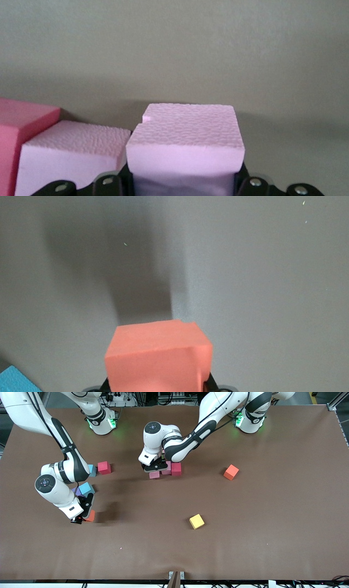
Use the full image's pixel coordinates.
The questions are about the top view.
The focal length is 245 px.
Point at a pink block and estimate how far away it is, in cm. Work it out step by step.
Pixel: (185, 138)
Edge pixels: (127, 163), (241, 163)
Size in the image = 241 - 127 = 114 px
True size: about 5.6 cm
Depth = focal length * true size / size in the image = 245 * 5.6 / 114 = 12.0 cm
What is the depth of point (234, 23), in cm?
22.3
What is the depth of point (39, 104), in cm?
20.4
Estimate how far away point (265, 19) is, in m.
0.23
